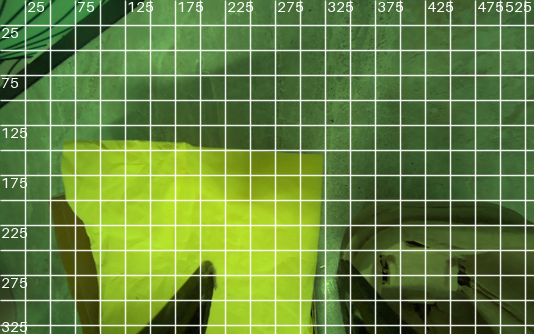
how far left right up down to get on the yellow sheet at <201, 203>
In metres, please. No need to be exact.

left 0.05 m, up 0.01 m

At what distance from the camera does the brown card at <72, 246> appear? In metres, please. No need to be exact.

0.17 m

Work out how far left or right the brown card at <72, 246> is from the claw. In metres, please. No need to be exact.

left 0.18 m

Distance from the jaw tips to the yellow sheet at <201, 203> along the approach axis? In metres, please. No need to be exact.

0.04 m

